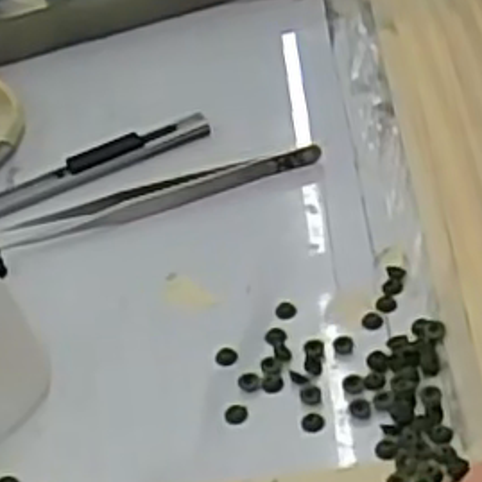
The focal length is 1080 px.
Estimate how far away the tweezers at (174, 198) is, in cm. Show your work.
Edges: (0, 244), (321, 150)
Actual size parallel to the image plane: about 13.3 cm
Apparent size = sqrt((321 - 0)^2 + (244 - 150)^2) = 334 px
Distance = focal length * actual size / apparent size = 1080 * 13.3 / 334 = 43.0 cm
